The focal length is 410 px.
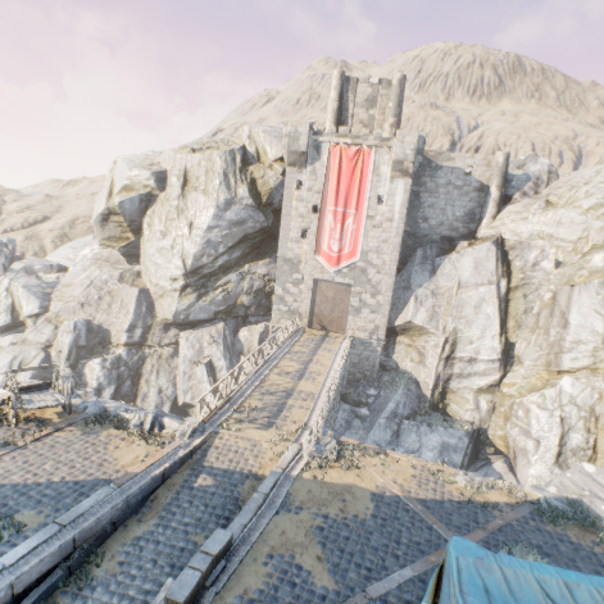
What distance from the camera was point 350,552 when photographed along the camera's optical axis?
977 cm

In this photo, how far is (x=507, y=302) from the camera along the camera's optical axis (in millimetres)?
28154

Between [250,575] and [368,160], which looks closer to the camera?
[250,575]

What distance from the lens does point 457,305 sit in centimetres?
2945

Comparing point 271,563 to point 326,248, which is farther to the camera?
point 326,248

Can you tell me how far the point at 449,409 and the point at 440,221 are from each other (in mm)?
14367

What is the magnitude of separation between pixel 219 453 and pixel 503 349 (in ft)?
68.0

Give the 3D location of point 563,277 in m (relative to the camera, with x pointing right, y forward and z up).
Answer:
(16.57, 26.13, 1.47)

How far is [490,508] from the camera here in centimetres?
1217

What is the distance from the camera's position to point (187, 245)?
33.0m

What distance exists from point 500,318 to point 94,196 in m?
69.4

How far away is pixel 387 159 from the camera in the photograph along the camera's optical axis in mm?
29575

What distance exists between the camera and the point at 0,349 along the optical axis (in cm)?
3328

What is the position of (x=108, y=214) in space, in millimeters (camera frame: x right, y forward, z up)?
(-17896, 38841, 7920)

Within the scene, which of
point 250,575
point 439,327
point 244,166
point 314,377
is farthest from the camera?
point 244,166

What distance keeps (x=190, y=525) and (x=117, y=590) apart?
2.29 meters

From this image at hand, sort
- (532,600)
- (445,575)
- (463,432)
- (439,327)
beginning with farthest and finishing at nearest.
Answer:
(439,327) > (463,432) > (445,575) > (532,600)

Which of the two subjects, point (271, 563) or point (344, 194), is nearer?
point (271, 563)

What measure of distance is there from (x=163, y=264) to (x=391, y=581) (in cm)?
3035

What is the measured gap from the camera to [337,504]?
37.9 ft

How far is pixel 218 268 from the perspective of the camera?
3334cm

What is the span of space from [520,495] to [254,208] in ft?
87.4

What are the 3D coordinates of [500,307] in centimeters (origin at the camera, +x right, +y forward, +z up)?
(1344, 2774, -42)
